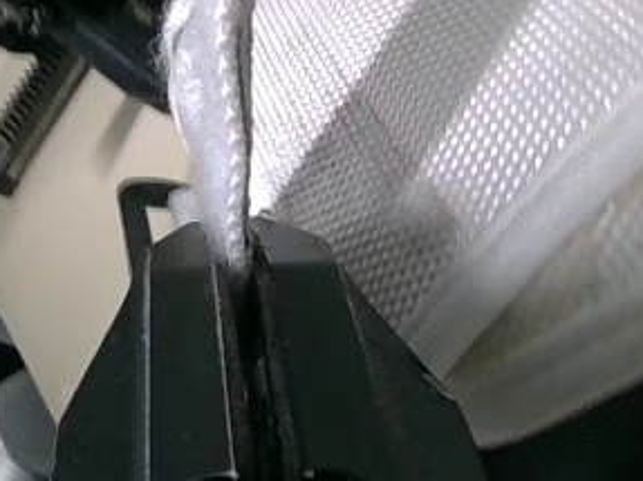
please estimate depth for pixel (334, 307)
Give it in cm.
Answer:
It's about 7.5 cm away.
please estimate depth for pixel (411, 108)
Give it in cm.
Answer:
It's about 11.0 cm away.
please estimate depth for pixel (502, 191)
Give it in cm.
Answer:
It's about 9.6 cm away.
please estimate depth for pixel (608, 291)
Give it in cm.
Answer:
It's about 9.3 cm away.
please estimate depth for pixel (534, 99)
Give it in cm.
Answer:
It's about 9.8 cm away.
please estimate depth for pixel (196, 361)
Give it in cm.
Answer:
It's about 7.0 cm away.
